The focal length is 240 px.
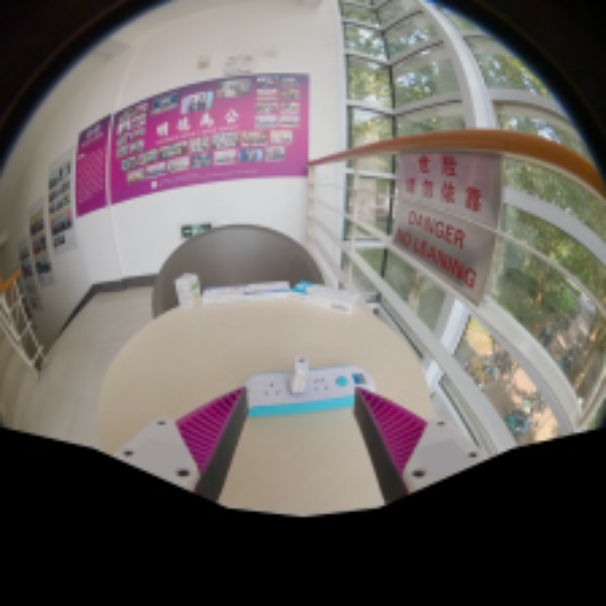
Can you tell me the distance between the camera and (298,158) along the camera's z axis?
6.464 ft

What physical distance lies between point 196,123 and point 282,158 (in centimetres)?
98.1

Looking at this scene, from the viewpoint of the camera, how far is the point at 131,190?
70.78 inches

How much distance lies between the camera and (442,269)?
1.615ft

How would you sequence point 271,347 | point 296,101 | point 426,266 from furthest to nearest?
point 296,101 > point 426,266 > point 271,347

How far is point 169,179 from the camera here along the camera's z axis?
1.858 meters

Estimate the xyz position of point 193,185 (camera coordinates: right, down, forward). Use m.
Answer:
(-1.085, -1.153, 1.948)

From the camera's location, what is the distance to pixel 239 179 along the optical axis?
2.009m

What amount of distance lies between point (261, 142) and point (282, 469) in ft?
7.784

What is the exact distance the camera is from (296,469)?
0.229 m

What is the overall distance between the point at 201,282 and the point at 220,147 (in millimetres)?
1568

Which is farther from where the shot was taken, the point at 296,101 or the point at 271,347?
the point at 296,101

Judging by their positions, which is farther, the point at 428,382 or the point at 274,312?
the point at 428,382

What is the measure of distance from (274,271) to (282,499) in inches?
42.20

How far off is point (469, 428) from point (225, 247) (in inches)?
79.53

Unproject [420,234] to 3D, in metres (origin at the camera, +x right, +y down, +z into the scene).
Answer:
(0.315, -0.183, 0.563)

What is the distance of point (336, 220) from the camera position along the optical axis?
230.6 centimetres

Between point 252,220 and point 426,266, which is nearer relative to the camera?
point 426,266

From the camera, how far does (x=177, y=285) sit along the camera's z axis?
51.6 cm

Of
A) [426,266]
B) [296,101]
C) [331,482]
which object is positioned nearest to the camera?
[331,482]

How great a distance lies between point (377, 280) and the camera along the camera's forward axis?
0.899 metres

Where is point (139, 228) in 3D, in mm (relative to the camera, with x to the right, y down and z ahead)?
(-1816, -814, 2057)

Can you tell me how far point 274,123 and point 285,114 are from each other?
0.136 meters
